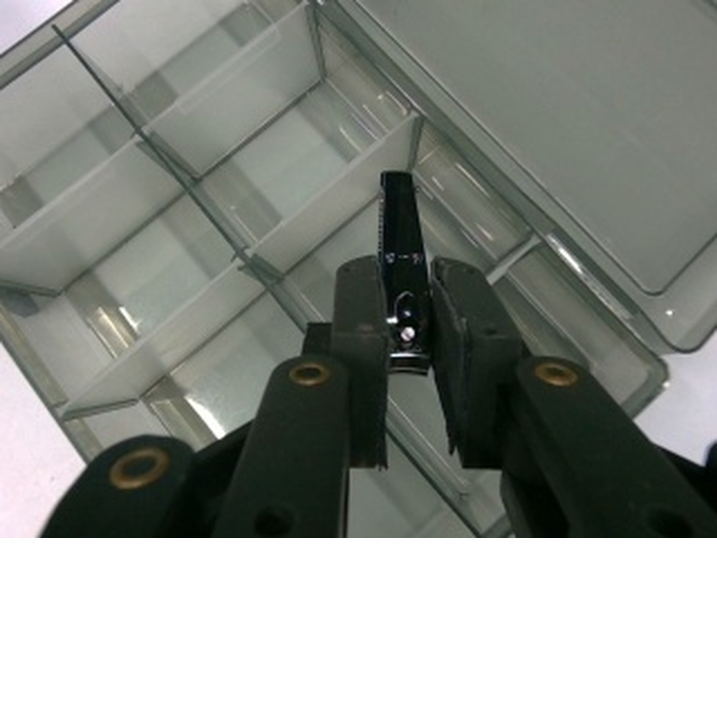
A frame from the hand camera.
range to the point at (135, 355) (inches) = 5.2
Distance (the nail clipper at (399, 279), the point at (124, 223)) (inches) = 4.6
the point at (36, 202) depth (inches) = 7.1
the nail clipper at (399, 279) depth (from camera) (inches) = 3.7
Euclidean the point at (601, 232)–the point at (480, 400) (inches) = 4.7
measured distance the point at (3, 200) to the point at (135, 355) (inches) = 4.0
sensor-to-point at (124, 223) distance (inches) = 6.6
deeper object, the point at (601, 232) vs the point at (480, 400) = point at (601, 232)
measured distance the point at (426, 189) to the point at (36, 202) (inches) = 5.7
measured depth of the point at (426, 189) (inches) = 6.8
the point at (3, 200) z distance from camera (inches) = 7.2
